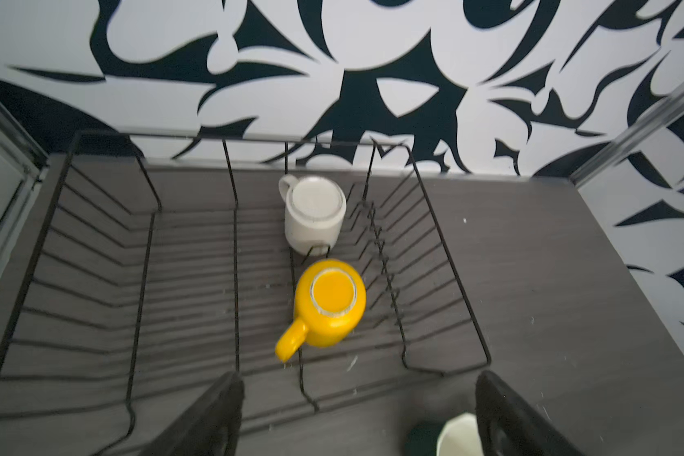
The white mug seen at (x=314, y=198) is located thirty centimetres from the end effector's fingertips.
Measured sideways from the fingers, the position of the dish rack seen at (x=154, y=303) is twenty-six centimetres to the left.
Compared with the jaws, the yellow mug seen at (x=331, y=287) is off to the left.
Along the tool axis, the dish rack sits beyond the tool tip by twenty-two centimetres.
